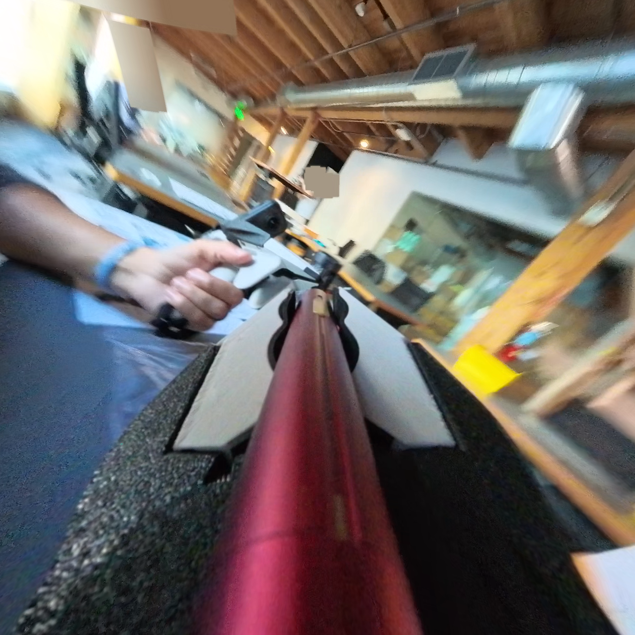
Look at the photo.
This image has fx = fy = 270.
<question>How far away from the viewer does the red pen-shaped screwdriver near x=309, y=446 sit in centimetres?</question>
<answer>5 cm</answer>
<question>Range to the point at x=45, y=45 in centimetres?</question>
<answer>297 cm</answer>
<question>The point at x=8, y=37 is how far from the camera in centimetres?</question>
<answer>285 cm</answer>
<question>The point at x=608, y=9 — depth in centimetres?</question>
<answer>208 cm</answer>
